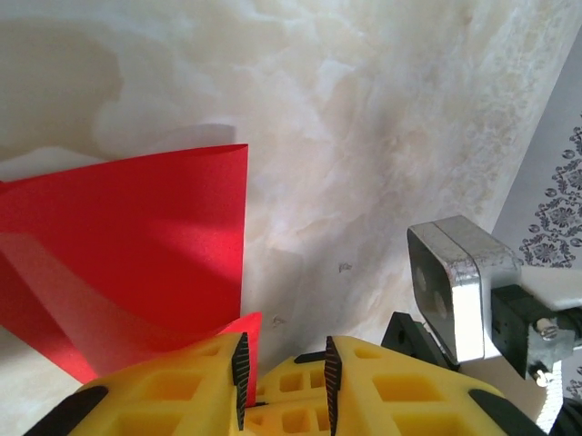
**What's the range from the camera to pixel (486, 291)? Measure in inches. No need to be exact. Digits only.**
4

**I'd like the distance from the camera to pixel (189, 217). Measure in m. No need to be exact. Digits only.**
0.10

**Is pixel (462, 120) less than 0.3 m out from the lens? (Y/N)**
Y

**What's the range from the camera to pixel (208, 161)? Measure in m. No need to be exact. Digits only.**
0.10

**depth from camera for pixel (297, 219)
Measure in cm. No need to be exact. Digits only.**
15

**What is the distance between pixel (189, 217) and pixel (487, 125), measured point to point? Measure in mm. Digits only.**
301

